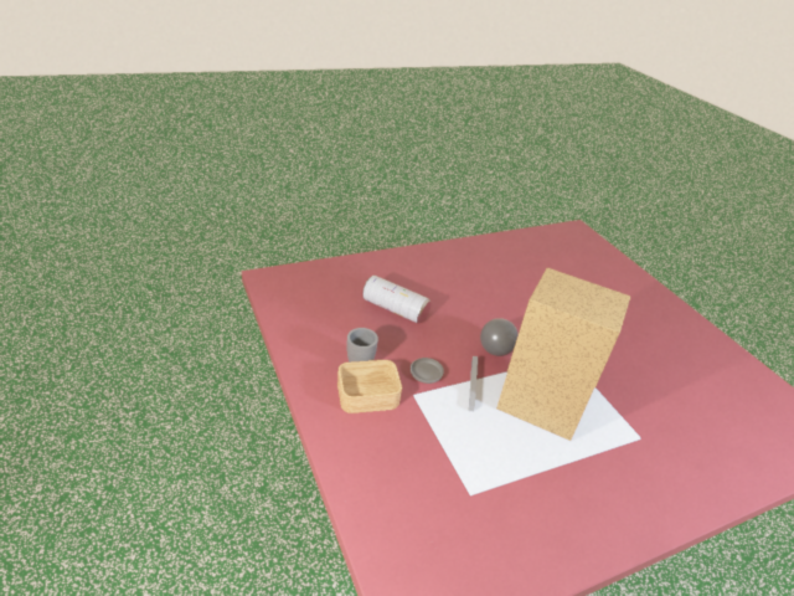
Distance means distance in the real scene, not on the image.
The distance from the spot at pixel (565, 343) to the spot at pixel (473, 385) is 0.21 m.
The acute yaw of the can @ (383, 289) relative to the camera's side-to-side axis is 30°.
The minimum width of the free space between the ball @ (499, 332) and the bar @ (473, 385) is 0.02 m.
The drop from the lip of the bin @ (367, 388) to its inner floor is 0.03 m.
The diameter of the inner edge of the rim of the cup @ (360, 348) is 0.05 m.
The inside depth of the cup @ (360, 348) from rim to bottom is 0.06 m.
